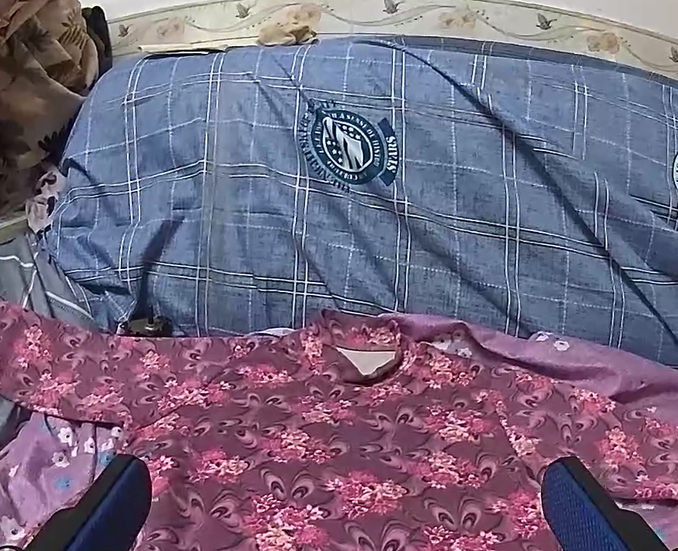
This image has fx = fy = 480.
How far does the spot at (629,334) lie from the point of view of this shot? 56.4cm
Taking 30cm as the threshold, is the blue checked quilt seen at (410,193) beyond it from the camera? yes
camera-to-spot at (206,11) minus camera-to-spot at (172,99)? 18.1cm
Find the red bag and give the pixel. This photo doesn't show any red bag.
